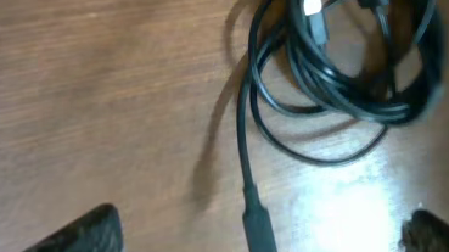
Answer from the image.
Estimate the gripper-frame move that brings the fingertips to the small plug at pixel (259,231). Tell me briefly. Shift 0.6 cm to the left, 8.2 cm down and 7.8 cm forward.
